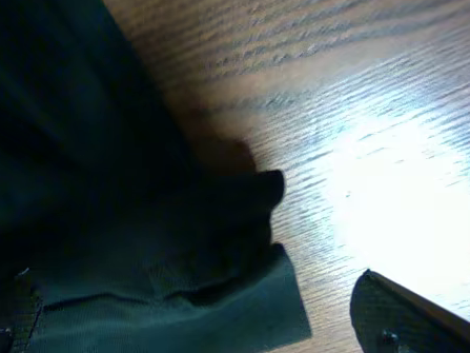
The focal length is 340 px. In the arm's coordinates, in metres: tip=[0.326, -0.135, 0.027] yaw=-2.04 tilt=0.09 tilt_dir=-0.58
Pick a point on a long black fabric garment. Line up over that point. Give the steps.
Long black fabric garment: pixel (32, 170)
Going straight down, the gripper lands at: (194, 225)
Error right in the picture ≈ -0.059 m
Error up in the picture ≈ 0.021 m
Picture right, in the arm's axes = (cos(yaw), sin(yaw)) = (cos(-2.04), sin(-2.04)) = (-0.452, -0.892)
Picture up, in the arm's axes = (-sin(yaw), cos(yaw)) = (0.892, -0.452)
Move = error right · picture right + error up · picture up = -0.059 · (-0.452, -0.892) + 0.021 · (0.892, -0.452) = (0.045, 0.043) m
New position = tip + move = (0.326, -0.135) + (0.045, 0.043) = (0.371, -0.092) m
Length of the move = √(0.045² + 0.043²) = 0.062 m
Lined up before the move (within 0.02 m)? 0.062 ≥ 0.02, so no
